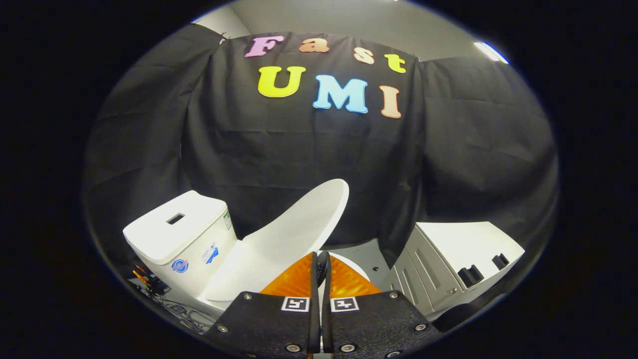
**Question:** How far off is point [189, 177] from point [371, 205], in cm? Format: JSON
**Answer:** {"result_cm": 133.4}

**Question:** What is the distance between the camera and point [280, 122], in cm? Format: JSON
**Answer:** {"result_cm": 90.7}

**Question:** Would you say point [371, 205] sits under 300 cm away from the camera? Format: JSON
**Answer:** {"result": true}

